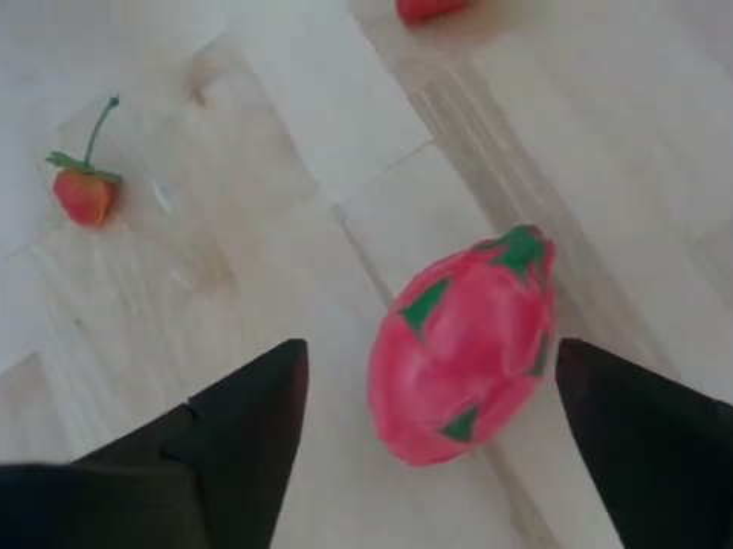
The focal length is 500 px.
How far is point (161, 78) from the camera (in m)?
0.221
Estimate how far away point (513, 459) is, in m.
0.162
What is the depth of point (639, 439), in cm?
7.7
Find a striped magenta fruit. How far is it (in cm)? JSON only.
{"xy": [468, 327], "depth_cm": 12.6}
